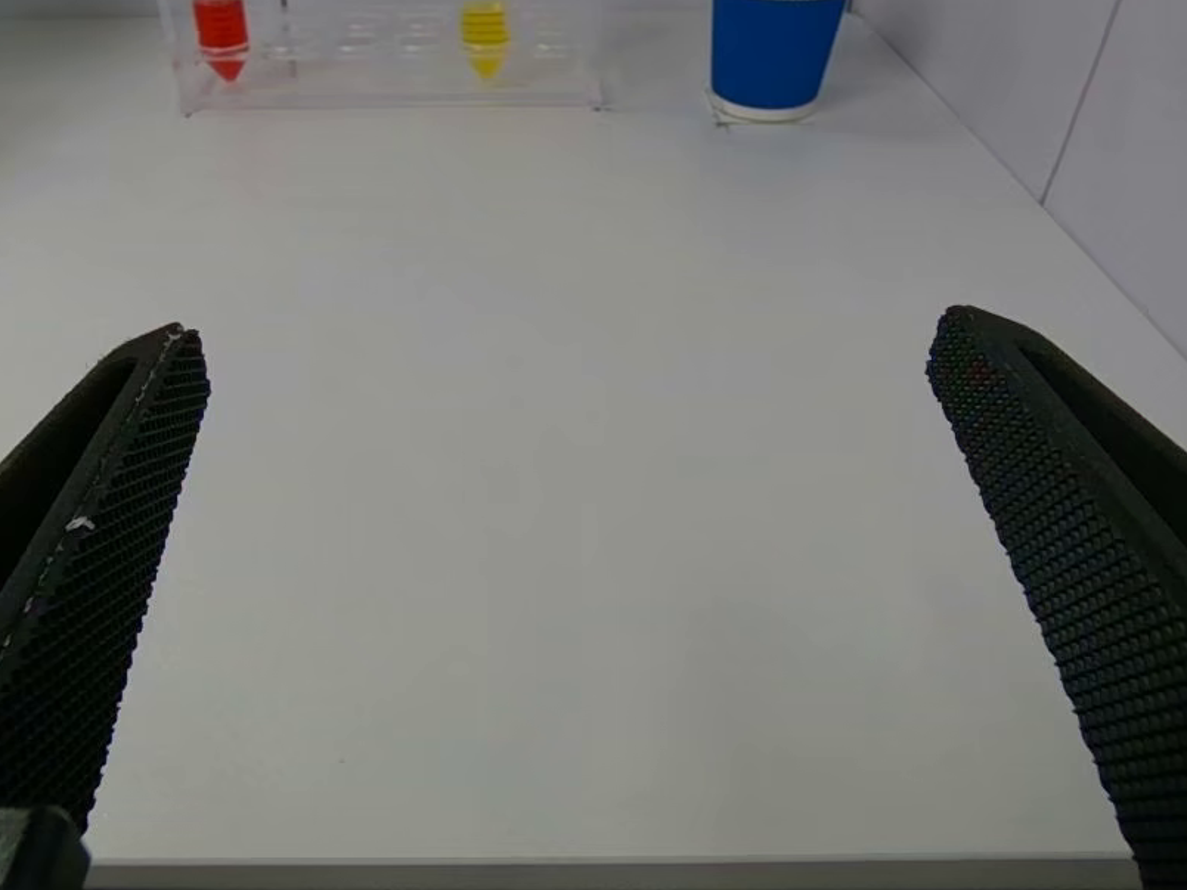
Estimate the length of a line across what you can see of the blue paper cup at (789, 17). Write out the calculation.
Physical size ≈ 6.2 cm
Opposite edges: (712, 17), (839, 18)
Size in the image = √((839 − 712)² + (18 − 17)²) = 127 px
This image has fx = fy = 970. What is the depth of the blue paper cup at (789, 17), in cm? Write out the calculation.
Depth = focal length × physical size ÷ size in the image = 970 × 6.2 ÷ 127 = 47.4 cm
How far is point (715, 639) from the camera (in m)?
0.254
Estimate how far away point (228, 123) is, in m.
0.520
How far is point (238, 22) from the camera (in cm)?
52.0
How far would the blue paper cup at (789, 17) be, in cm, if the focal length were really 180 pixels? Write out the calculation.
Depth = focal length × physical size ÷ size in the image = 180 × 6.2 ÷ 127 = 8.8 cm
